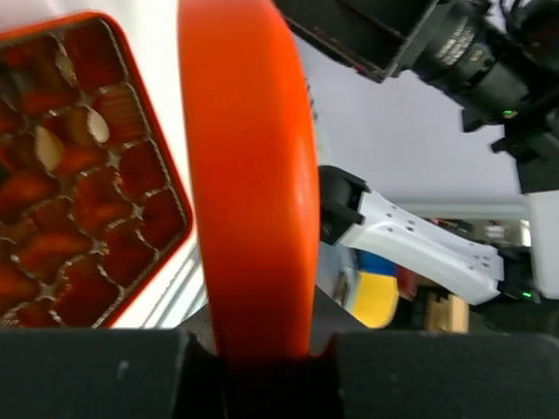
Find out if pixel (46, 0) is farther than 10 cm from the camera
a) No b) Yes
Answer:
b
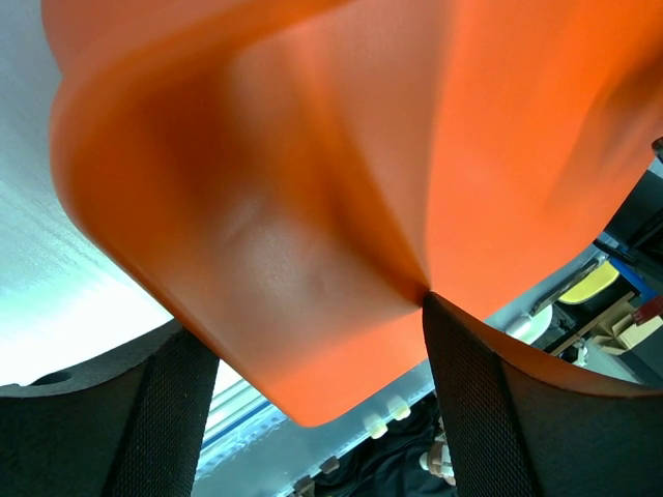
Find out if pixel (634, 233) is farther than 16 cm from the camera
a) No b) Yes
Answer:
b
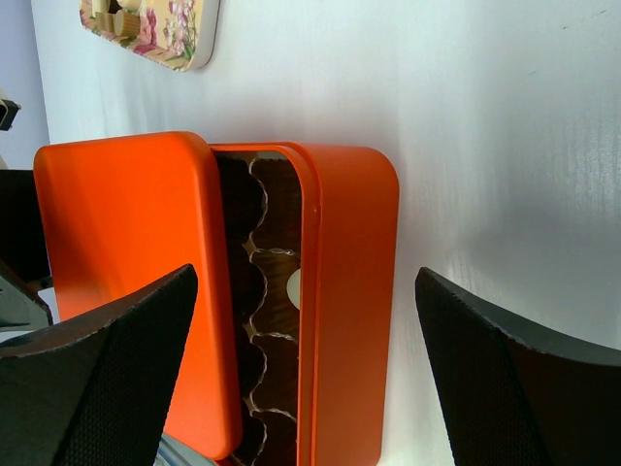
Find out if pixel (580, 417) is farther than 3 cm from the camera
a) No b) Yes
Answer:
b
